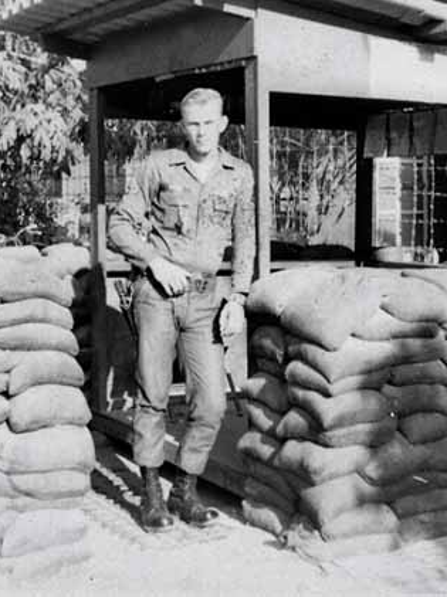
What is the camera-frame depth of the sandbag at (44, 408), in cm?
419.1
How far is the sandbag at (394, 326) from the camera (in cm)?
423.0
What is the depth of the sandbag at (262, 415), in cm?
451.2
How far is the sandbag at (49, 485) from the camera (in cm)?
409.8
